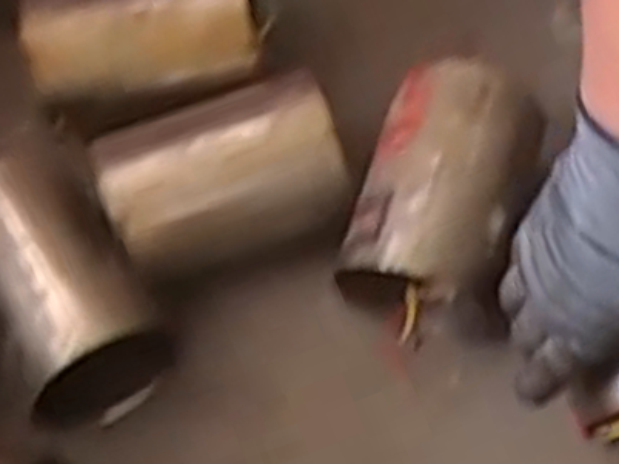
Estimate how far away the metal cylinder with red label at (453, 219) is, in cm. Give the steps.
Opposite edges: (488, 61), (398, 342)
True size ≈ 17.2 cm
Size in the image = √((488 − 398)² + (342 − 61)²) = 295 px
Focal length ≈ 1200 px
Distance from the camera = focal length × true size / size in the image = 1200 × 17.2 / 295 = 70.0 cm
